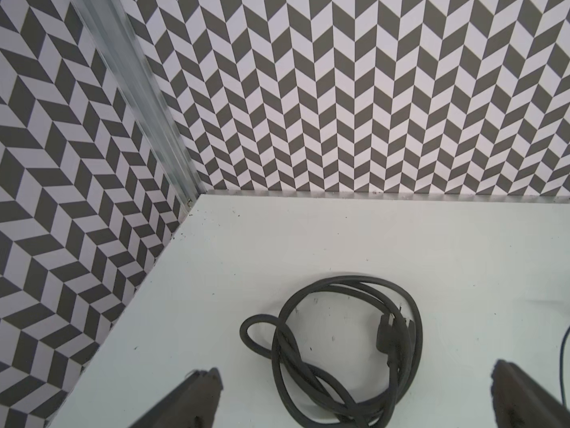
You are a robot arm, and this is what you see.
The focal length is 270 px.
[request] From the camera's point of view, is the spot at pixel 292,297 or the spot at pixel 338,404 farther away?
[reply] spot at pixel 292,297
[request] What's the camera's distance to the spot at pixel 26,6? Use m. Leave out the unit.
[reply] 0.304
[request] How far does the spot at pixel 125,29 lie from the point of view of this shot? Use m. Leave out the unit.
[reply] 0.368
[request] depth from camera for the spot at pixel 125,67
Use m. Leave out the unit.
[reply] 0.389
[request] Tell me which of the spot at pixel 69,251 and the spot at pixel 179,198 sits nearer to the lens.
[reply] spot at pixel 69,251
